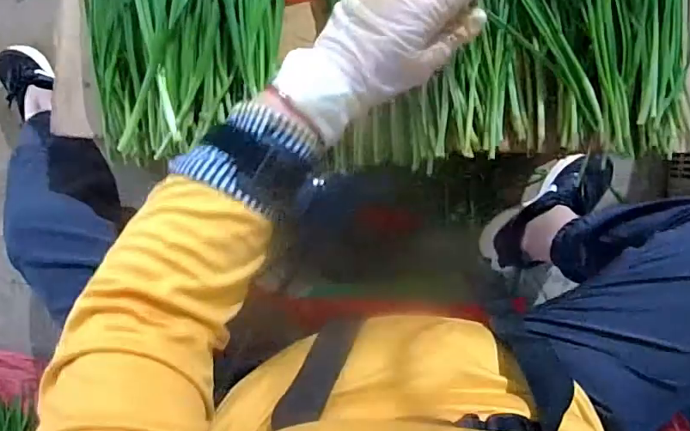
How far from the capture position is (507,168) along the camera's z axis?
31.00 inches

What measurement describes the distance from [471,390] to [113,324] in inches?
8.60

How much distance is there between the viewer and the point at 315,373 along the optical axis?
0.355 metres

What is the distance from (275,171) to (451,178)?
51.6cm

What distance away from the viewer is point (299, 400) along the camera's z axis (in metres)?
0.330

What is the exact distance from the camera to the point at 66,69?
0.447 metres

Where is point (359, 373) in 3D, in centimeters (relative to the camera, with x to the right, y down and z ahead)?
(0.8, 10.8, 34.8)

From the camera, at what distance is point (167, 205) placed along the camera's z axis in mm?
294

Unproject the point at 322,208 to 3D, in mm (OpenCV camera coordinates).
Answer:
(-33, -10, 795)

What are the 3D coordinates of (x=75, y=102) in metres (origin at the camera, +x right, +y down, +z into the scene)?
(-0.259, -0.095, 0.449)

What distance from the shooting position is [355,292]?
2.651 ft

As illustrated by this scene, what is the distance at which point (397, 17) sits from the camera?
31.7cm

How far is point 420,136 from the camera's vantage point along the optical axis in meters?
0.416

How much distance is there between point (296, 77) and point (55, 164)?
1.282 ft

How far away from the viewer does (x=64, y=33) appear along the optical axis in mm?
442
